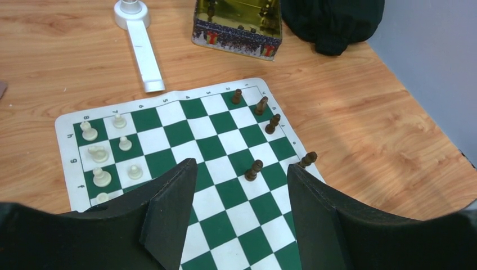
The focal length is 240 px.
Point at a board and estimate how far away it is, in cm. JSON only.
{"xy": [186, 124], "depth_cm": 37.3}
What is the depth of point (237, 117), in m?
0.404
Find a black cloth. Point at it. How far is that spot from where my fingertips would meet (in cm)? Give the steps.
Where the fingertips would meet: pixel (241, 167), depth: about 14.9 cm
Black cloth: pixel (333, 23), depth: about 51.0 cm
Forward = object depth - fingertip depth = 51.0 - 14.9 = 36.1 cm
Right of the fingertips: about 19.3 cm
Down from the fingertips: about -25.9 cm
Distance = sqrt(forward^2 + right^2 + down^2) = sqrt(36.1^2 + 19.3^2 + (-25.9)^2) = 48.4 cm
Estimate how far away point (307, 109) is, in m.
0.457
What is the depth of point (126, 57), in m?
0.406
